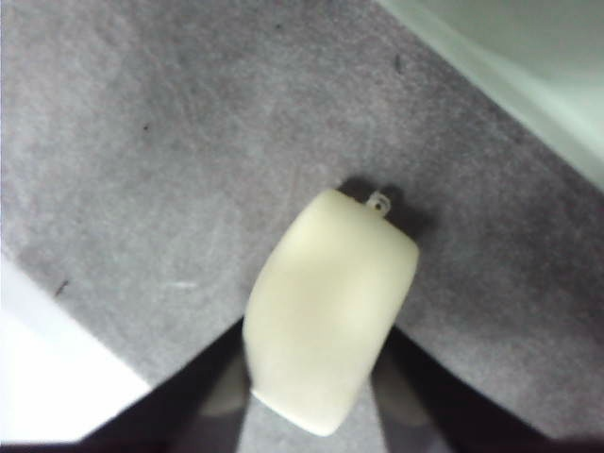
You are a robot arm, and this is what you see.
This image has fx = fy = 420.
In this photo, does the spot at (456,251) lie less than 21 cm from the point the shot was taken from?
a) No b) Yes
b
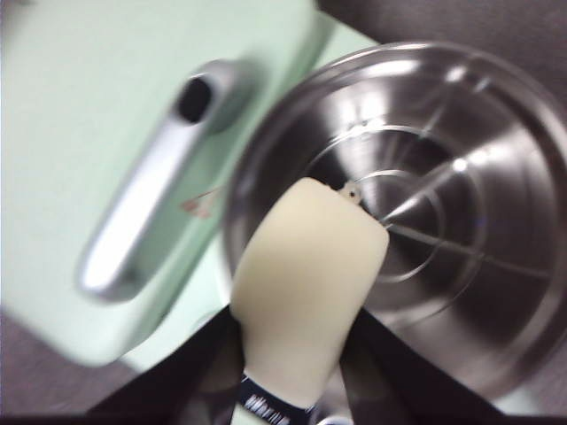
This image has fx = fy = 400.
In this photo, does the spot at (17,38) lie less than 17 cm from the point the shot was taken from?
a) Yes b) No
b
